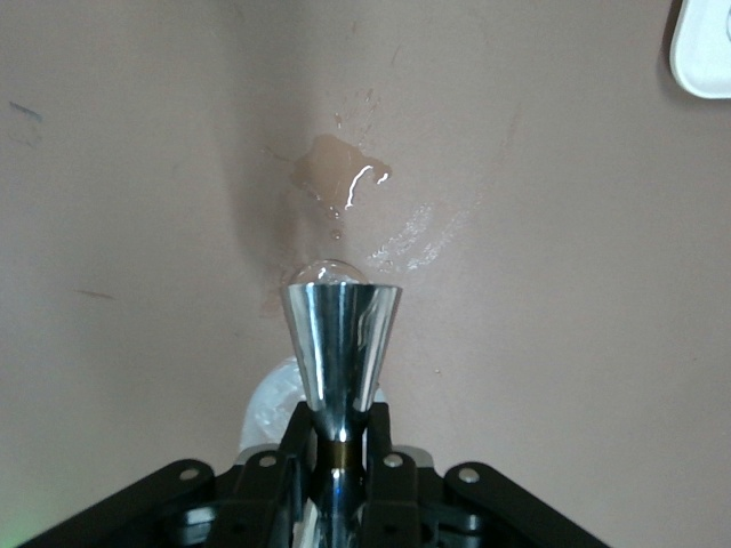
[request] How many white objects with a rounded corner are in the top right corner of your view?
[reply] One
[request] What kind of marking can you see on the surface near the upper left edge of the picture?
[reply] A short dark bluish streak
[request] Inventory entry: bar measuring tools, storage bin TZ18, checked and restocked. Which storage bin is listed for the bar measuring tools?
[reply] TZ18
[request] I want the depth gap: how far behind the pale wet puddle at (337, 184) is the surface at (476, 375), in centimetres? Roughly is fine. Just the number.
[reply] 8
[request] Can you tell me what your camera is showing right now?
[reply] A black gripper is holding a shiny metal jigger above a pale surface with spilled liquid on it, and part of a white object shows in the top right corner.
